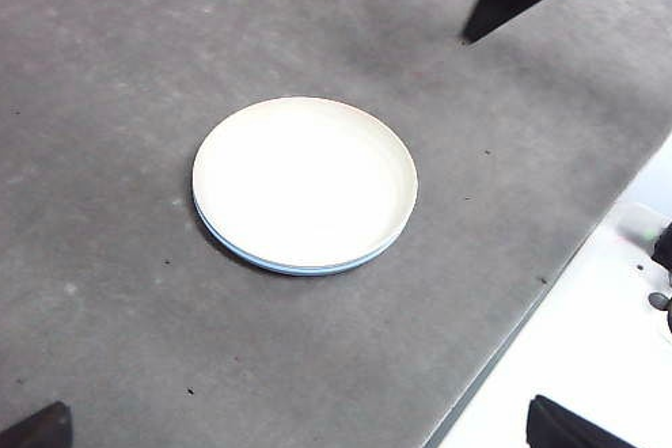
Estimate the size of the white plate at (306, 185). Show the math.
Real size: about 20.5 cm
Edges: (192, 186), (417, 186)
Size in pixels = 417 - 192 = 225 px
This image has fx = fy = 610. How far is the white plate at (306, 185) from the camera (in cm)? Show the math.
Depth = focal length * real size / size in pixels = 610 * 20.5 / 225 = 55.6 cm
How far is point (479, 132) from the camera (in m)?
0.66
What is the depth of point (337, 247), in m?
0.53
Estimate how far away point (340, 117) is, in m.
0.62
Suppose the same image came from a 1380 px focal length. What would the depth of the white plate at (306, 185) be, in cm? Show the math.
Depth = focal length * real size / size in pixels = 1380 * 20.5 / 225 = 125.7 cm
